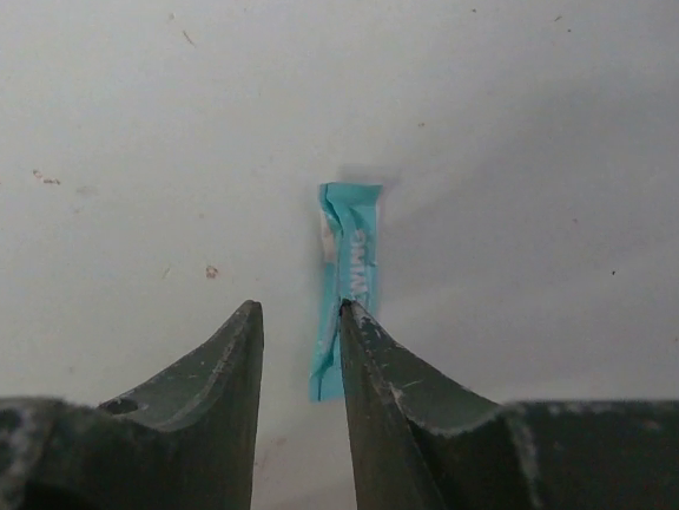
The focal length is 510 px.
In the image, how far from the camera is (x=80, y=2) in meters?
0.145

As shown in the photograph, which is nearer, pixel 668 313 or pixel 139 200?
pixel 139 200

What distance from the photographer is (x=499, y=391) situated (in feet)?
0.653

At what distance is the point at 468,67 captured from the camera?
7.01 inches

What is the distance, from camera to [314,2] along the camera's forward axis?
16.2 centimetres

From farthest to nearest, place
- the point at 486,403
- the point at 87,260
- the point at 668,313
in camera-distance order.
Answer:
the point at 668,313 → the point at 87,260 → the point at 486,403

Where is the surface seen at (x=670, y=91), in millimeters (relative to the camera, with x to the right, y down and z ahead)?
(125, -62, 199)

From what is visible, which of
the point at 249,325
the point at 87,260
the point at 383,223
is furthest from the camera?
the point at 383,223

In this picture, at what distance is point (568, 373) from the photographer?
20.6 cm

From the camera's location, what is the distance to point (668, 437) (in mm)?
33

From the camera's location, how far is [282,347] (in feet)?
0.575

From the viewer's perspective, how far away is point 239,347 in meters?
0.101

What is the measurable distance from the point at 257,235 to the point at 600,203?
0.427ft

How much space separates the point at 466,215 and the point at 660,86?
0.091 m

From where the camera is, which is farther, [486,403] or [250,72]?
[250,72]

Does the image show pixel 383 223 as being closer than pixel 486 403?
No

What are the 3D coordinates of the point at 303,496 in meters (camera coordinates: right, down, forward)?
(-0.013, 0.088, 0.185)

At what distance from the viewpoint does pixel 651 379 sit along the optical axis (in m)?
0.216

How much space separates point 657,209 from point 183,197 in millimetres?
179

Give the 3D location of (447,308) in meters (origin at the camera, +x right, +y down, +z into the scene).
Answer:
(0.039, 0.020, 0.189)

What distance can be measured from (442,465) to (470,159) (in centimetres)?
14.9

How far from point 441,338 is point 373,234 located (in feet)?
0.157
